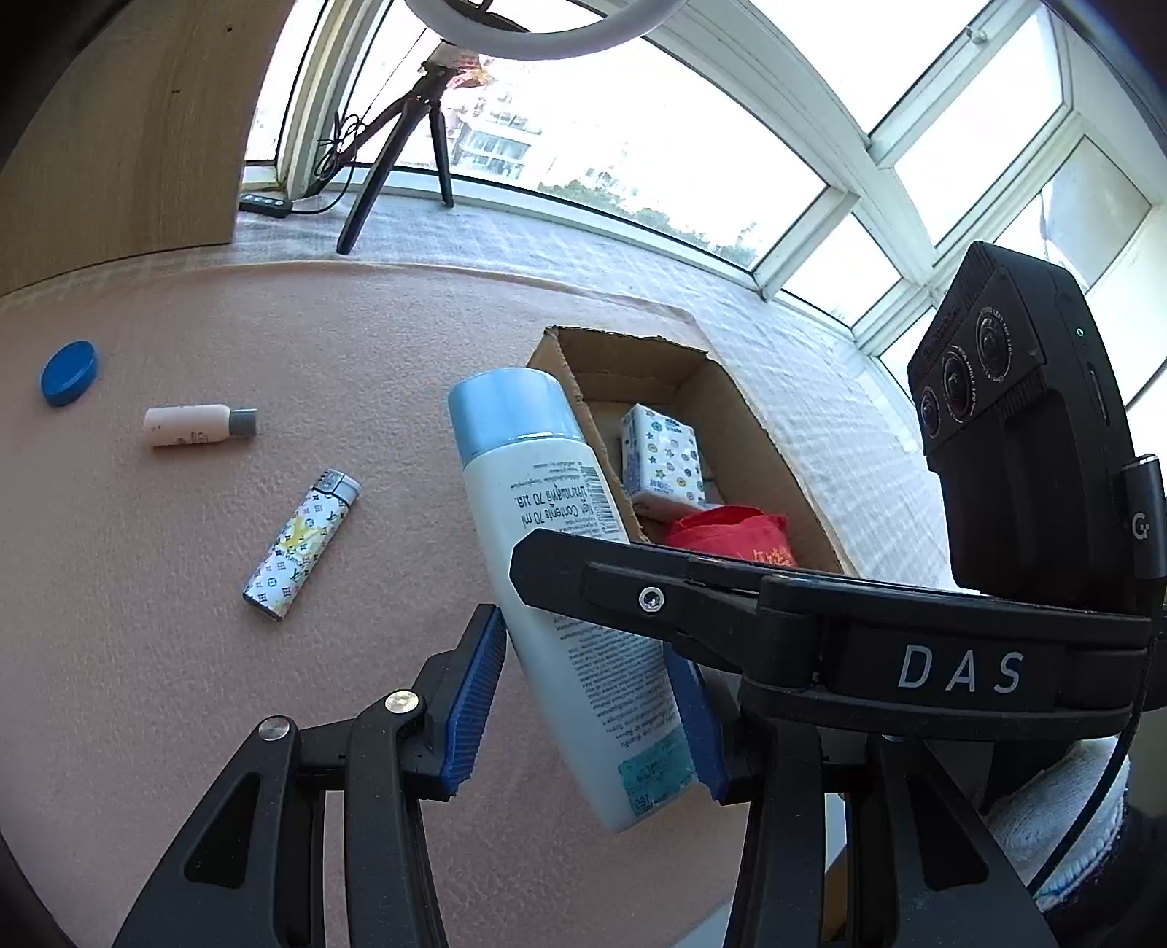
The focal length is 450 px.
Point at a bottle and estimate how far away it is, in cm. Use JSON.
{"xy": [597, 682], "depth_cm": 10.6}
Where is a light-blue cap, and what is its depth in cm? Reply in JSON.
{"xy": [500, 406], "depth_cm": 13.0}
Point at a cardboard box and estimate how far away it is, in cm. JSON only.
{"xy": [605, 373], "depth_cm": 32.7}
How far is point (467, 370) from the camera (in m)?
0.304
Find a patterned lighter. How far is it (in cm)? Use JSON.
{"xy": [305, 534], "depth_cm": 18.2}
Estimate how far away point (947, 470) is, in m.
0.110
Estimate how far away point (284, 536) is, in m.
0.176
